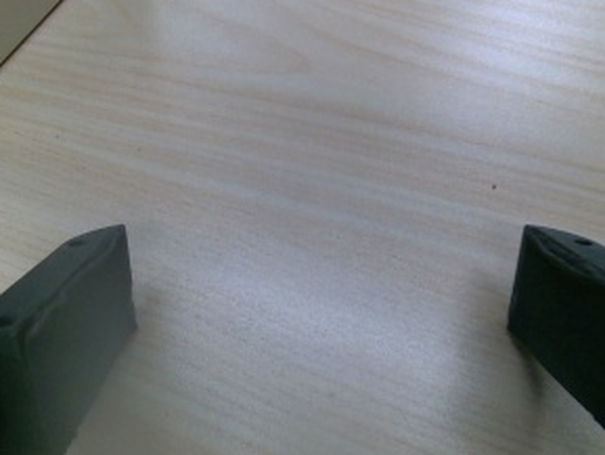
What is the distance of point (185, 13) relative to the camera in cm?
15.3

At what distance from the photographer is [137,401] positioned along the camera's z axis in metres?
0.09

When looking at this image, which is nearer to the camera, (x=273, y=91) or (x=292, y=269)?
(x=292, y=269)

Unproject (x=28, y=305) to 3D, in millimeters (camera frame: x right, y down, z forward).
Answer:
(-38, 11, 61)

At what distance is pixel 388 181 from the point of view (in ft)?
0.41

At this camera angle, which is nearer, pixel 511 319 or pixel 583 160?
pixel 511 319

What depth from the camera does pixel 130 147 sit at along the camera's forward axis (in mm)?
123

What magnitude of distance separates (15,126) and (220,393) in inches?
3.70

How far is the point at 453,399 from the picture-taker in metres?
0.10

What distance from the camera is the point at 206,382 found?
96mm

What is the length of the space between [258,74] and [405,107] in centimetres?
4.6

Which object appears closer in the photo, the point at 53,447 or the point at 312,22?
the point at 53,447

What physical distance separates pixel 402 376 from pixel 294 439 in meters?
0.03

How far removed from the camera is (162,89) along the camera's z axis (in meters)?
0.14

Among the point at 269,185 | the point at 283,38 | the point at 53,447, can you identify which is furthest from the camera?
the point at 283,38

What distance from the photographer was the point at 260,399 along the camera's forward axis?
0.10 m

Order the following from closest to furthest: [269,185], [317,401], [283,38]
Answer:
[317,401] → [269,185] → [283,38]

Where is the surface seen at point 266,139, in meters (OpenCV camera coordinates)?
(-0.010, -0.025, 0.128)

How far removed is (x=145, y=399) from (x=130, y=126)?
0.07 m

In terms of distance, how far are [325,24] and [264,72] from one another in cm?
3.2

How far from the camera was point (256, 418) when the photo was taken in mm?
93

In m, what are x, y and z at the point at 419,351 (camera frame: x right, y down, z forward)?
(0.026, 0.027, 0.102)

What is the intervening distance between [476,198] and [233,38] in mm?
91
